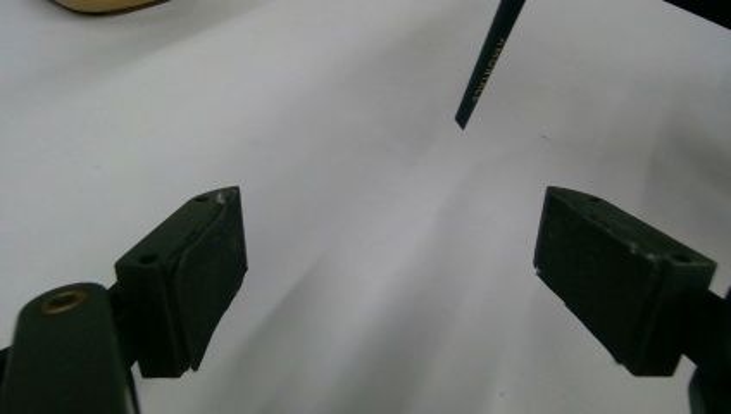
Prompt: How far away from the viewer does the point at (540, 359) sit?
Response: It's 13.2 cm away.

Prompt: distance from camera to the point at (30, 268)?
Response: About 11.3 cm.

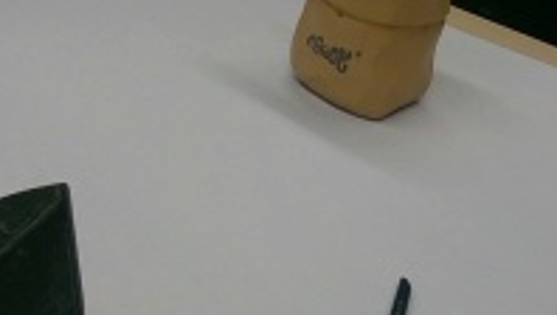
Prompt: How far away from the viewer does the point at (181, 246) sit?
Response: It's 25.2 cm away.

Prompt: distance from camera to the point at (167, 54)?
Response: About 39.1 cm.

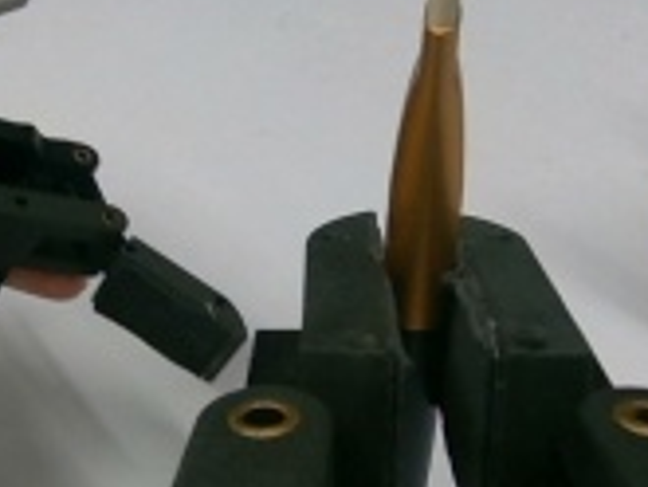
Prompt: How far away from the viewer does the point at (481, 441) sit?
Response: It's 7.5 cm away.

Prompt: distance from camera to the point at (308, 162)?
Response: About 33.7 cm.

